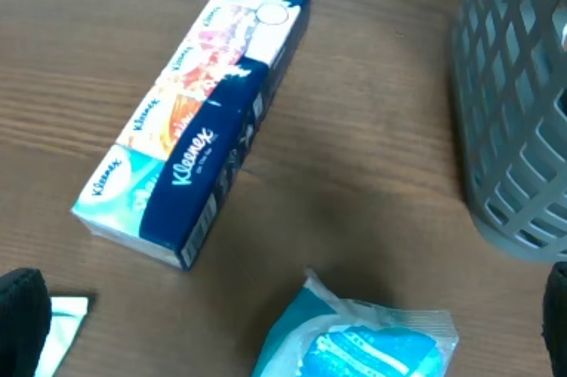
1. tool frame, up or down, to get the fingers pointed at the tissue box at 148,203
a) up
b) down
b) down
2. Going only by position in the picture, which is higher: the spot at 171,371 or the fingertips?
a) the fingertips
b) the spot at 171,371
a) the fingertips
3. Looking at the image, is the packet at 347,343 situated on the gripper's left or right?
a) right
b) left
a) right
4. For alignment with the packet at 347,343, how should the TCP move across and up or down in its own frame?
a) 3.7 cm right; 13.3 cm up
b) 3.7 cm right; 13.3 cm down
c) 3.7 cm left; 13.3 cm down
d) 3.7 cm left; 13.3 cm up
b) 3.7 cm right; 13.3 cm down
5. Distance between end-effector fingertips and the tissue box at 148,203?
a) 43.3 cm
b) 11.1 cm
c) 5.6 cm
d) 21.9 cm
d) 21.9 cm
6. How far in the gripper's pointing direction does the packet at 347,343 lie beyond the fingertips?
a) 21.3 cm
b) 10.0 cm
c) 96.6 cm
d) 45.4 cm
b) 10.0 cm
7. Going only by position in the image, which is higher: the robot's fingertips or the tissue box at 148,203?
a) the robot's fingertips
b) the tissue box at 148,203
b) the tissue box at 148,203
